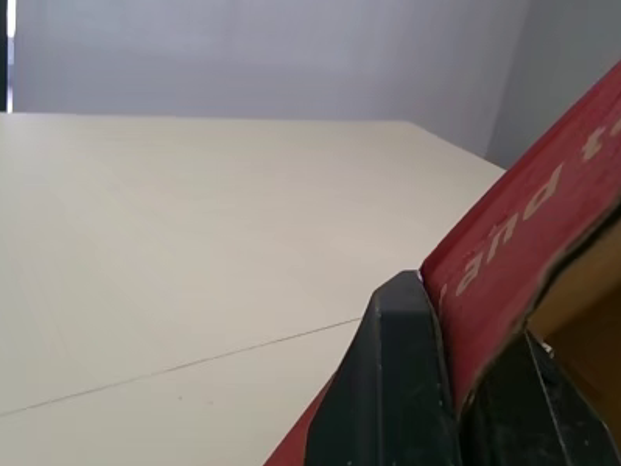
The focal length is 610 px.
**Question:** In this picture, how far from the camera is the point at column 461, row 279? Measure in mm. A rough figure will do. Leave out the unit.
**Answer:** 76

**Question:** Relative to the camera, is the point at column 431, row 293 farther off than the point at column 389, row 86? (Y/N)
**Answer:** N

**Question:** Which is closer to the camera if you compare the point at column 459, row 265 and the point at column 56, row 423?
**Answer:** point at column 459, row 265

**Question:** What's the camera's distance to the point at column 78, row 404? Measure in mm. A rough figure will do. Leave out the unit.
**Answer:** 284

